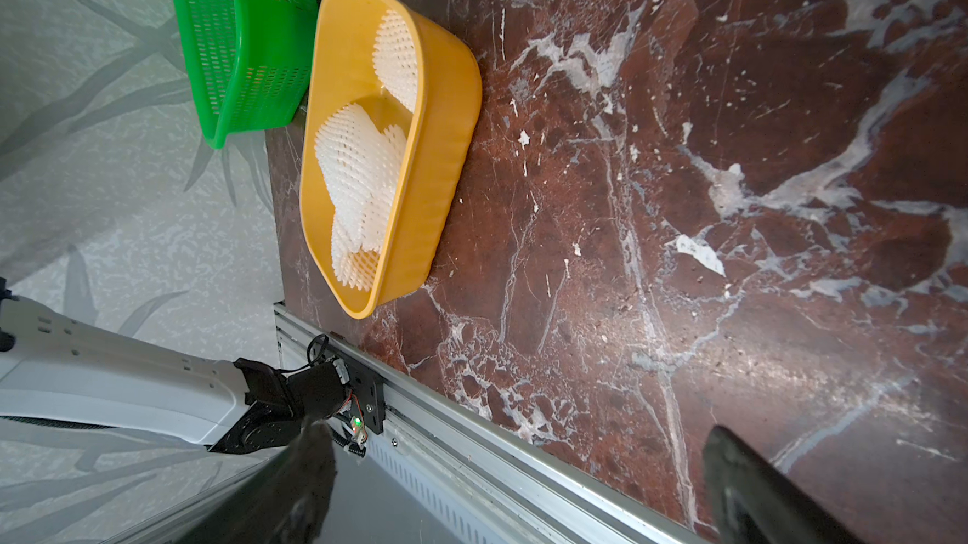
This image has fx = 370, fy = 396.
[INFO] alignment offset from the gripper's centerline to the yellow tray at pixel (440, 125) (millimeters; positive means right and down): -53, -34
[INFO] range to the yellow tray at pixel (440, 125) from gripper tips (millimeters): 202
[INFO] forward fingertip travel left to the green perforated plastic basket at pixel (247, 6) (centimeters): 34.7
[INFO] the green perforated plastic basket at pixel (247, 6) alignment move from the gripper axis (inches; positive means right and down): -10.4, -4.3
